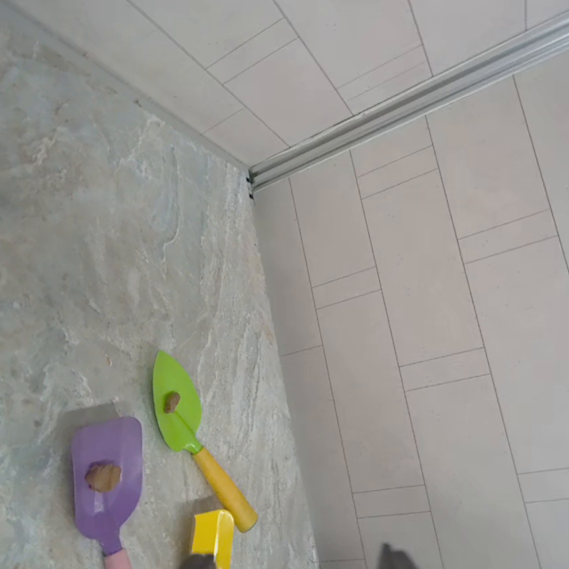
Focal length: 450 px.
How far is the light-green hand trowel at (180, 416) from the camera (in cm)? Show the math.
Physical size: about 16.8 cm
Edge pixels: (154, 361), (225, 508)
Size in pixels = sqrt((225 - 154)^2 + (508 - 361)^2) = 163 px
Distance from the camera = focal length * physical size / size in pixels = 450 * 16.8 / 163 = 46.4 cm
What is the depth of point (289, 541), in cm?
60.4
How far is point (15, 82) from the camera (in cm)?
39.7
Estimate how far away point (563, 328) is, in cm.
62.3
